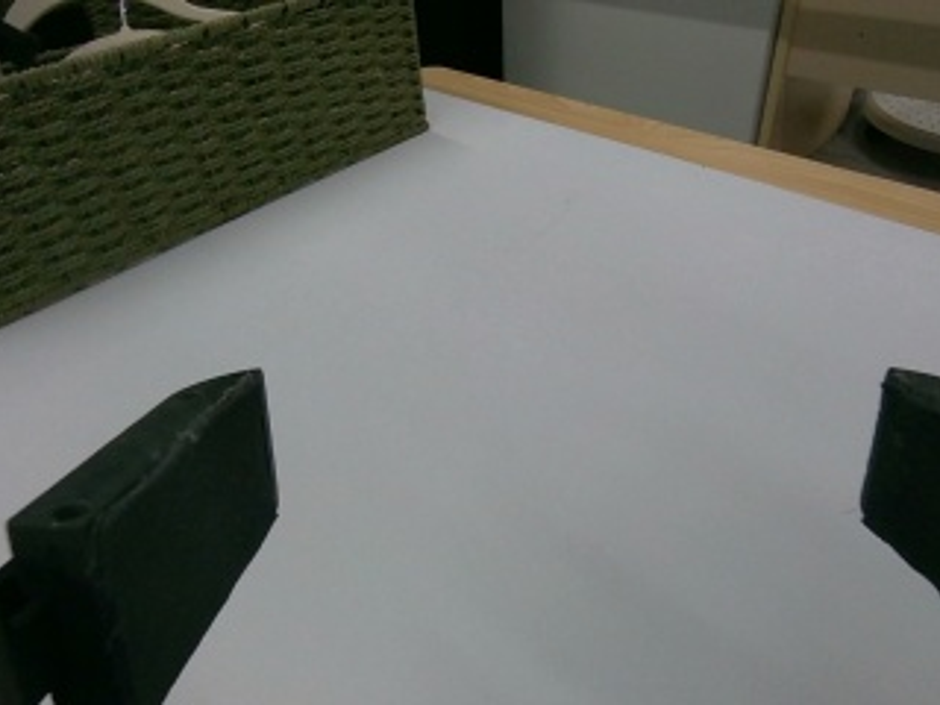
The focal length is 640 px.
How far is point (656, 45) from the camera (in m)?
1.468
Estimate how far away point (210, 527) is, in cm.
7.6
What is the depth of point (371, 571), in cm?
23.5
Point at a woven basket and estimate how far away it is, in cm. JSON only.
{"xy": [69, 165], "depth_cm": 35.5}
